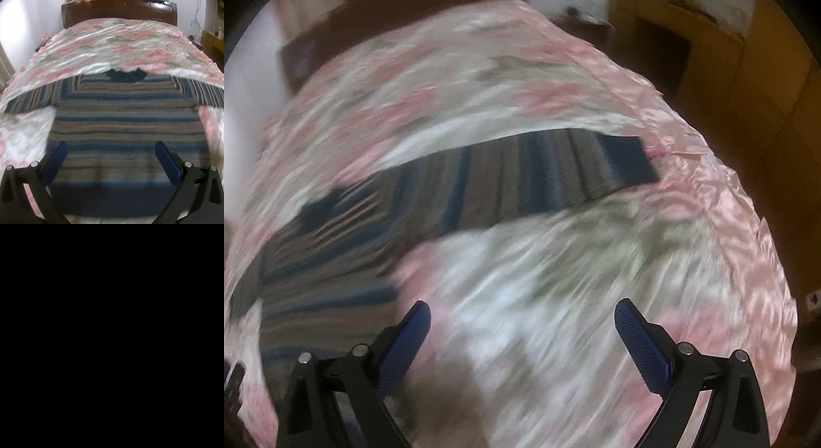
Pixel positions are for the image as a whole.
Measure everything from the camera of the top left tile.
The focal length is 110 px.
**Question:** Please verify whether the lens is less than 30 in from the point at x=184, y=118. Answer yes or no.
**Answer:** yes

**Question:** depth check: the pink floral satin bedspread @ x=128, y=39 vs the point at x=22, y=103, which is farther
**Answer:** the pink floral satin bedspread @ x=128, y=39

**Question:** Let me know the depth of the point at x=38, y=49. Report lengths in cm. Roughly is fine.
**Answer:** ~118 cm

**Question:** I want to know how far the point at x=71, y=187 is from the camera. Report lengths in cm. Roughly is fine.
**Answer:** ~19 cm

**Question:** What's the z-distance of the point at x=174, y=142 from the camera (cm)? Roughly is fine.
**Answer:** ~24 cm

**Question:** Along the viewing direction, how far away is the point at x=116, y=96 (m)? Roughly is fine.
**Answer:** ~0.37 m

